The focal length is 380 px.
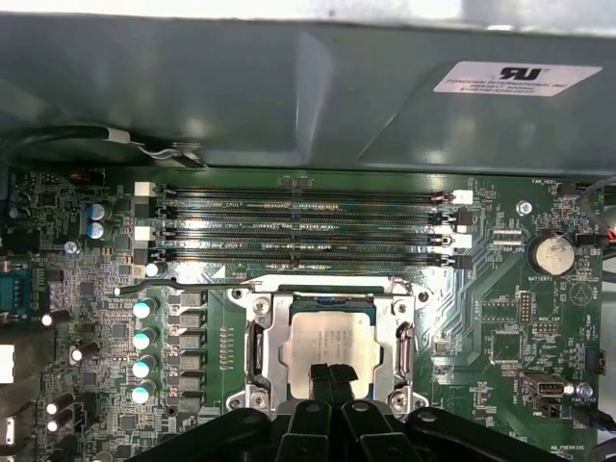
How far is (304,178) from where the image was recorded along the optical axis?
0.191 metres

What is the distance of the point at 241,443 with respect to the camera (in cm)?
9.7

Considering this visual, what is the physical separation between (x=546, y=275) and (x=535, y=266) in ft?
0.036

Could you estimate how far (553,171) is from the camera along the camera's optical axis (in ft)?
0.619

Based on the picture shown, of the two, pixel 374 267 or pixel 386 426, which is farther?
pixel 374 267

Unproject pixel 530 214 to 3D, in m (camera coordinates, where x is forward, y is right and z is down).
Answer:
(0.197, 0.117, -0.011)

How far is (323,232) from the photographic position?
0.191 m

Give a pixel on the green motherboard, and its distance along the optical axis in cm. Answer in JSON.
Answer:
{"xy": [481, 319], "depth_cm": 19.6}

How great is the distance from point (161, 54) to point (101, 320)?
6.15 inches

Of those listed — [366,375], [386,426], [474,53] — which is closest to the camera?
[474,53]

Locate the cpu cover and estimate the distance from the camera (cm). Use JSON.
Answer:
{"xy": [274, 339], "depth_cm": 18.6}

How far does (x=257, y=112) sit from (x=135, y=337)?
0.422 feet

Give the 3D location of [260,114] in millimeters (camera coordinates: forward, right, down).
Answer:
(115, -14, -36)

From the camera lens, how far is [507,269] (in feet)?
0.645

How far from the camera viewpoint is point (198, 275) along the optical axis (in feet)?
0.626

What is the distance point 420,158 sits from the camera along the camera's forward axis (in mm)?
169

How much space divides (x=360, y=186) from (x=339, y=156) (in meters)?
0.032

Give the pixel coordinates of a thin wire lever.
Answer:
(193, 285)

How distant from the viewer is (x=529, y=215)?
0.197 metres

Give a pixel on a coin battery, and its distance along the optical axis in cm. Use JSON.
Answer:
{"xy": [553, 252], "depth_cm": 19.1}

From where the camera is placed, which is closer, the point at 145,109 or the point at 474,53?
the point at 474,53
